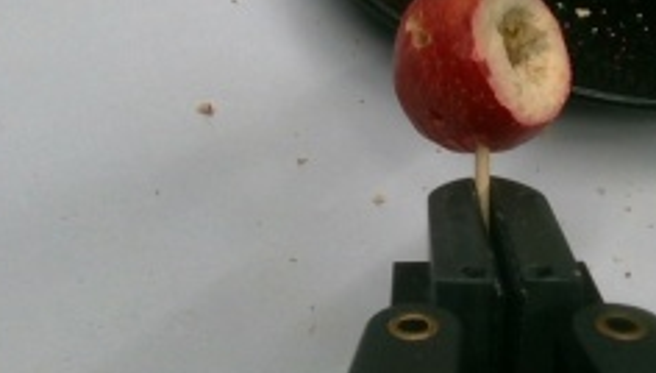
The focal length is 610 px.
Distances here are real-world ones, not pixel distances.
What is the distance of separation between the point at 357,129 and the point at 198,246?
0.06 metres

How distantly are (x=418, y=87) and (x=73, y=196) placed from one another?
10.8cm

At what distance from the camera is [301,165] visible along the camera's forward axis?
0.547 feet

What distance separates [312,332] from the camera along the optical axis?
139mm

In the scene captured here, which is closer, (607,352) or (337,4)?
(607,352)

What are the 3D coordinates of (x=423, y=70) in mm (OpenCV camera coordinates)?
(13, -16, 83)

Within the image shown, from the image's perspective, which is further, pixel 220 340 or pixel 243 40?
pixel 243 40

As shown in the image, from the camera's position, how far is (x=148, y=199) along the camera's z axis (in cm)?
16.1

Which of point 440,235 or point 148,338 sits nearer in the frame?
point 440,235

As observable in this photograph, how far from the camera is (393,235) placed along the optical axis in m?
0.15

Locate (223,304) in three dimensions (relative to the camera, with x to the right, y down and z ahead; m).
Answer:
(-0.023, 0.027, 0.144)

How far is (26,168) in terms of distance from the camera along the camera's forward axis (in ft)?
0.55

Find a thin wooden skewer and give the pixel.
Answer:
[479,173]

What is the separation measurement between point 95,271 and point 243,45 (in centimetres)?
8.2

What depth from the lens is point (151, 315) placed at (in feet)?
0.47

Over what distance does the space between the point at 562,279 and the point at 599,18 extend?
14.7 cm

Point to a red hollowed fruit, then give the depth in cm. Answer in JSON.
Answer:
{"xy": [479, 62], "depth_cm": 7.7}

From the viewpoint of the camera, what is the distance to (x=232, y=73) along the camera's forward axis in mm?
186

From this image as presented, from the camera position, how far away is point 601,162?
0.548 feet
